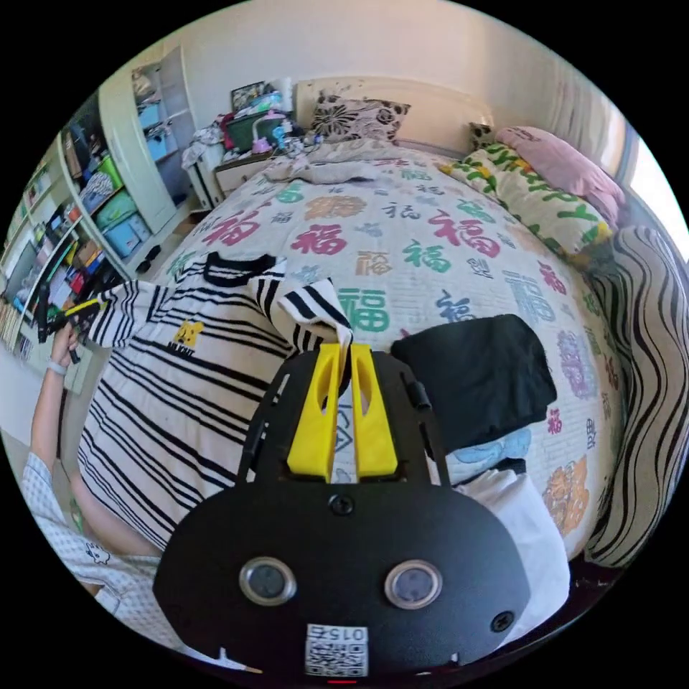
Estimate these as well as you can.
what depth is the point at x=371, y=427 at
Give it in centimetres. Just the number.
7.0
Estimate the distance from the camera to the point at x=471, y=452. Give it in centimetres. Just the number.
22.2
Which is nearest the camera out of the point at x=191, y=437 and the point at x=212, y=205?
point at x=191, y=437
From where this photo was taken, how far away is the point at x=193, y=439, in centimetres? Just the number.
24.7
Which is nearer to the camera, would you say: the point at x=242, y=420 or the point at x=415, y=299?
point at x=242, y=420
